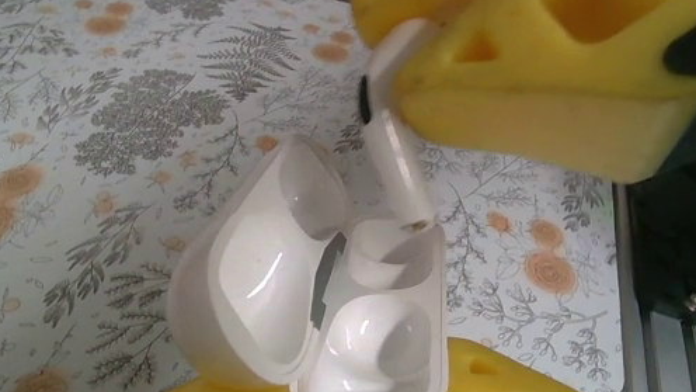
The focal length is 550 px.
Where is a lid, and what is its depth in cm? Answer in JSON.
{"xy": [239, 298], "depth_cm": 7.0}
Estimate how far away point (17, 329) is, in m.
0.310
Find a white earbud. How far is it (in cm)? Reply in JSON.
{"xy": [389, 139], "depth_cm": 8.2}
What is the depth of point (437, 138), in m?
0.086
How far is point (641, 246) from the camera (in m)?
0.429
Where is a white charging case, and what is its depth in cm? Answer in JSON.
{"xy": [358, 346], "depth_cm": 8.2}
